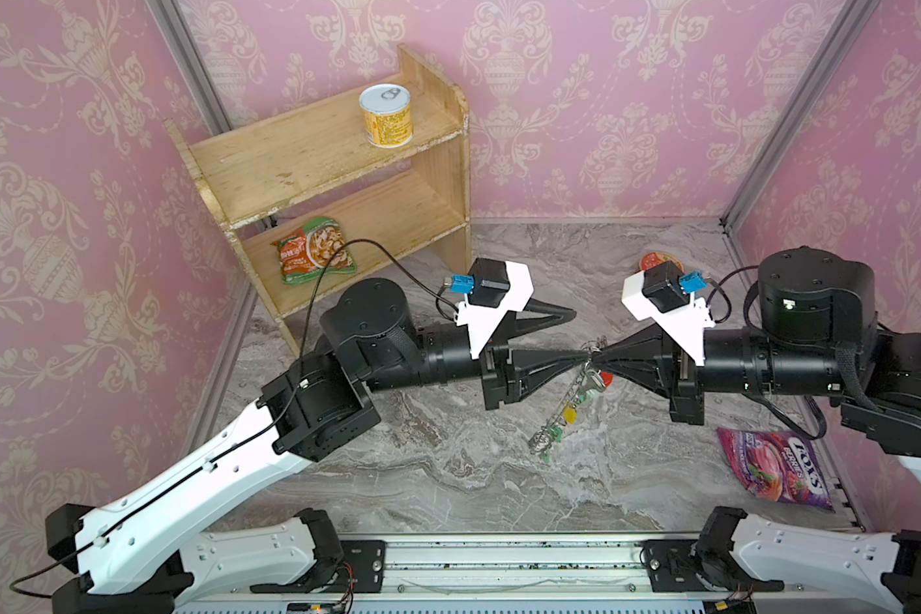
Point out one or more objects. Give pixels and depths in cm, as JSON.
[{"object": "wooden two-tier shelf", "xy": [320, 199], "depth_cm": 68.9}]
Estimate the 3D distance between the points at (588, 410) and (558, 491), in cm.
16.1
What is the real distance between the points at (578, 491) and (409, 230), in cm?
55.1
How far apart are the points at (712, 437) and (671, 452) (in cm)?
8.8
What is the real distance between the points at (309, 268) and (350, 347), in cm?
52.4
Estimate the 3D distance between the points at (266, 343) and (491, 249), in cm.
54.9
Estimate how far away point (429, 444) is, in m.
0.87
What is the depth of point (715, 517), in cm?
68.5
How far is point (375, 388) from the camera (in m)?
0.45
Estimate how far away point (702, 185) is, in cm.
119.4
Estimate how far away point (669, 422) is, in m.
0.90
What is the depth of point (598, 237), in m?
1.21
